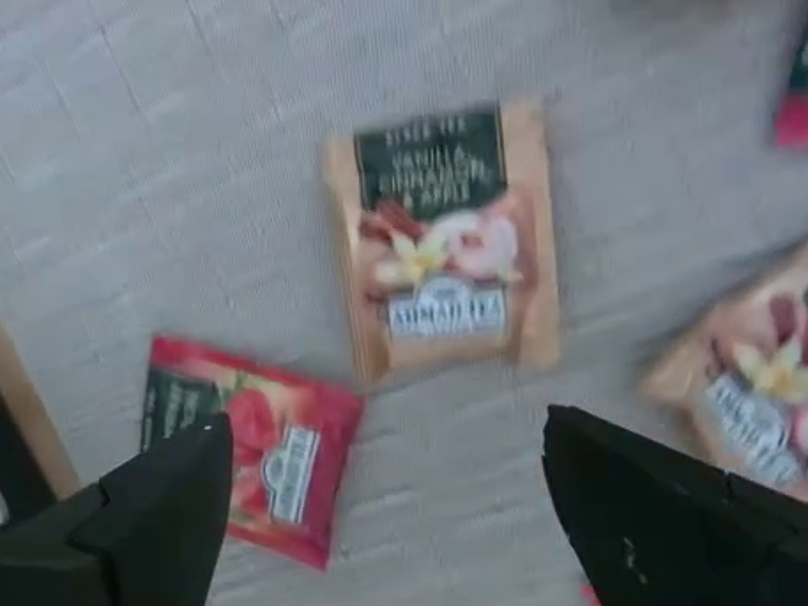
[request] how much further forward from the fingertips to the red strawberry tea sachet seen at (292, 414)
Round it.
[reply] About 7 centimeters.
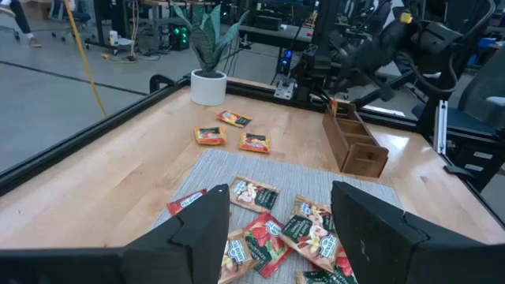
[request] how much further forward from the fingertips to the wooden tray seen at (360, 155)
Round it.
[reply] About 33 centimeters.
